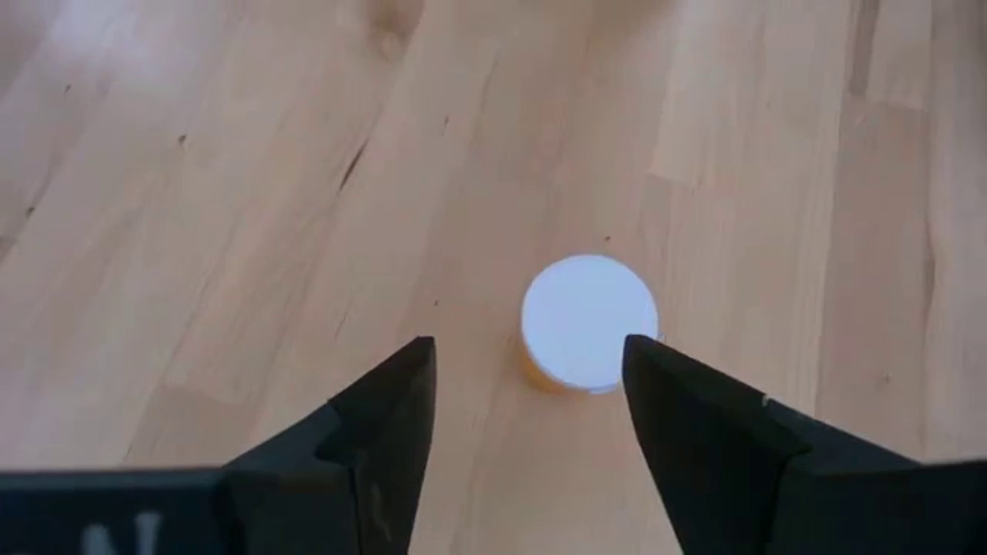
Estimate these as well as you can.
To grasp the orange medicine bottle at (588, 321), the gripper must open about 4.5 cm.
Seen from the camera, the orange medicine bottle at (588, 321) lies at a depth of 16.1 cm.
